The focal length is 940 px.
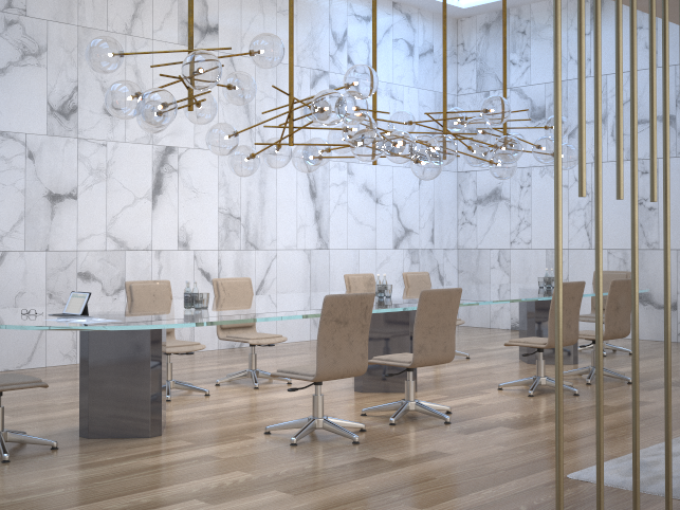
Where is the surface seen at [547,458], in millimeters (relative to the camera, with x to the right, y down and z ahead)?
(1276, 1254, 5882)

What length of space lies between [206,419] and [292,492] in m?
2.19

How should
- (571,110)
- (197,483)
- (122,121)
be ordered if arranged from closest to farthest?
(197,483)
(122,121)
(571,110)

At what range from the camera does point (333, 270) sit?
13.2 meters

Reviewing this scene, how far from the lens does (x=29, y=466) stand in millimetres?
5562

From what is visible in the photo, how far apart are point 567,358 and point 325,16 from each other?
19.2 feet

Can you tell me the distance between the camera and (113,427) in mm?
6367

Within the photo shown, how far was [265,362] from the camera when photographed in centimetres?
1052

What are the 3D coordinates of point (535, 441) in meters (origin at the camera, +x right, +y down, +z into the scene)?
(1.31, 1.25, 6.38)

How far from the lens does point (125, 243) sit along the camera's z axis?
35.2ft

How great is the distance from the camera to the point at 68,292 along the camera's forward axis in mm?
10205

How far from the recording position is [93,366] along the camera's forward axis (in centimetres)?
635

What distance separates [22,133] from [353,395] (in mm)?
4547

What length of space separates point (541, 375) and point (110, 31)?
19.9 ft

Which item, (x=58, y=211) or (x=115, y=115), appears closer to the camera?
(x=115, y=115)

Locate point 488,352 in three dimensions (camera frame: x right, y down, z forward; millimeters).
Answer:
(1801, 1190, 11558)

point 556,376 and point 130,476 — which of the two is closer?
point 556,376

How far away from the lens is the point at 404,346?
841cm

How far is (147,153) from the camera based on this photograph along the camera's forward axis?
35.9ft

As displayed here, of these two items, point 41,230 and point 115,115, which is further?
point 41,230

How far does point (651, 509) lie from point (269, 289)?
315 inches

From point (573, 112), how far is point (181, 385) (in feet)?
26.7

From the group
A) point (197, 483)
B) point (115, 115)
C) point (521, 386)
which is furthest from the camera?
point (521, 386)
